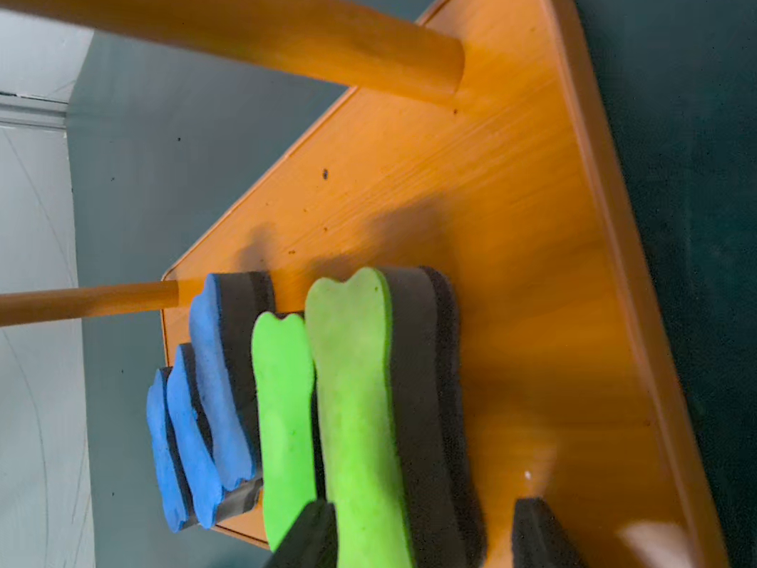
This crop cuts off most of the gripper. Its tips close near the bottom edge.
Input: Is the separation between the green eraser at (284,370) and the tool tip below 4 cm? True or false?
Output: False.
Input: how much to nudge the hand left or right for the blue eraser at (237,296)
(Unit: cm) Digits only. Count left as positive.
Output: 7.1
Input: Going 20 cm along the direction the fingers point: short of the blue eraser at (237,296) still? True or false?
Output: False.
